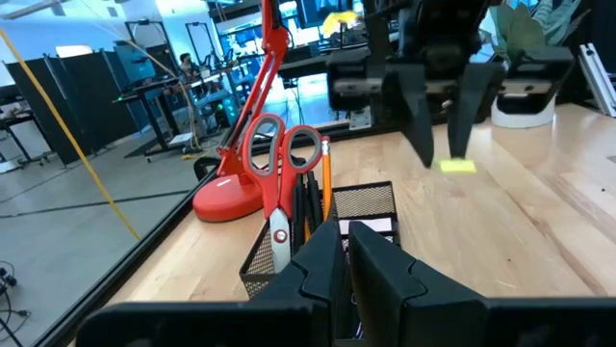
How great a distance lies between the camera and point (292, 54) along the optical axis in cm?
123.0

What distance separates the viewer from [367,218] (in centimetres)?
37.7

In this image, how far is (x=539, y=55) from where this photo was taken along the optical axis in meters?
0.23

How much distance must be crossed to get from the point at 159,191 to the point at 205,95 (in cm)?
166.5

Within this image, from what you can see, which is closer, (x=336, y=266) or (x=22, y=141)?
(x=336, y=266)

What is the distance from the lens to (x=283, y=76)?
1321 mm

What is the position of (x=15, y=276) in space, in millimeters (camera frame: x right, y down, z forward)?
(-2004, 676, 2102)

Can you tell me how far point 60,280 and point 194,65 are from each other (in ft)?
10.00

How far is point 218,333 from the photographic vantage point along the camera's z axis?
3.6 centimetres

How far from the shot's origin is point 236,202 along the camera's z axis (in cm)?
48.0

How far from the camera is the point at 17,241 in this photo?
2.63 metres

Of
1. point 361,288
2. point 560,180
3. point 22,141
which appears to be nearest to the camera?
point 361,288

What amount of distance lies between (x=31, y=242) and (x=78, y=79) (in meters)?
2.43

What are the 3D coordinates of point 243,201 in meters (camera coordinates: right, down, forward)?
(-0.104, 0.039, 0.481)

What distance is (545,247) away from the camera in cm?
29.3

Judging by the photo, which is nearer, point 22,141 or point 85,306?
point 85,306

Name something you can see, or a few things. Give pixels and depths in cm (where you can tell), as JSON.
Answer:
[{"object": "organizer", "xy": [371, 201], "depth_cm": 37.6}, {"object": "orange pencil", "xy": [325, 178]}, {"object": "red-handled scissors", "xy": [272, 190]}]

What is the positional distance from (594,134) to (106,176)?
441.5 cm
